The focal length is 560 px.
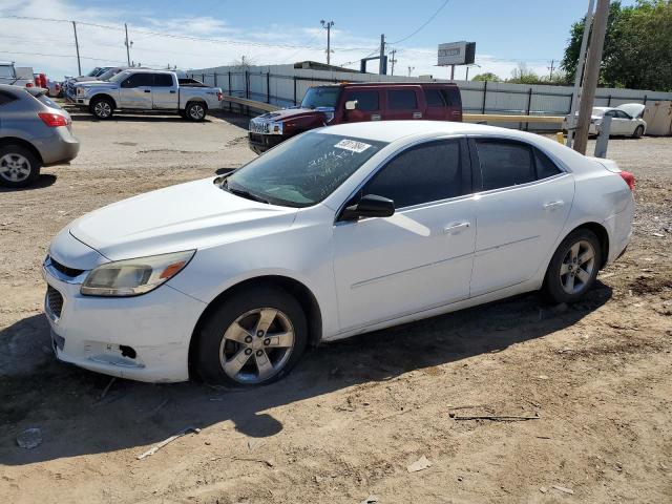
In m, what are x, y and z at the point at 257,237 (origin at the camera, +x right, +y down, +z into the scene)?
(-0.47, -0.08, 3.35)

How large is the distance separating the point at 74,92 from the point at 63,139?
50.0 feet

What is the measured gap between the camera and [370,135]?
418 cm

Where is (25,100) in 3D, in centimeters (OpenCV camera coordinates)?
(-502, -246, 905)

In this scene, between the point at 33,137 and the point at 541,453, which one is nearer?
the point at 541,453

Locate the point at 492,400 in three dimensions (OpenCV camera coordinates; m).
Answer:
(0.98, 0.92, 3.48)

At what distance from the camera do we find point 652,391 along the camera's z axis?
364 cm

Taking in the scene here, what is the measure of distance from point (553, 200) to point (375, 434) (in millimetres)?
2507

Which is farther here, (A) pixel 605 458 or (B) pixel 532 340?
(B) pixel 532 340

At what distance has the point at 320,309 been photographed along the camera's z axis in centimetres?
356

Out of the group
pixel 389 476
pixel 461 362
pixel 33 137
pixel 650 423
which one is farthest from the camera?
pixel 33 137

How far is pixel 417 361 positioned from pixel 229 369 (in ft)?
4.44

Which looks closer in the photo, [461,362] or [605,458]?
[605,458]

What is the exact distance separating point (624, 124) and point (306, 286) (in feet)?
82.8

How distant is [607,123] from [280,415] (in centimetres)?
680

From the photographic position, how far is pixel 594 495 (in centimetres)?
268

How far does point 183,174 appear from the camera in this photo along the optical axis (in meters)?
11.0

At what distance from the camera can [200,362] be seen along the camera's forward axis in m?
3.29

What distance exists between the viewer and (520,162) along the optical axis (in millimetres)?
4504

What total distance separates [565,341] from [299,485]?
257 centimetres

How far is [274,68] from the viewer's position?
26.1 m

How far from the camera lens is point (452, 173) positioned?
4.14 metres

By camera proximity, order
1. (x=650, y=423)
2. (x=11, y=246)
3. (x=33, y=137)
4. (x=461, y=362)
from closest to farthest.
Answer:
1. (x=650, y=423)
2. (x=461, y=362)
3. (x=11, y=246)
4. (x=33, y=137)
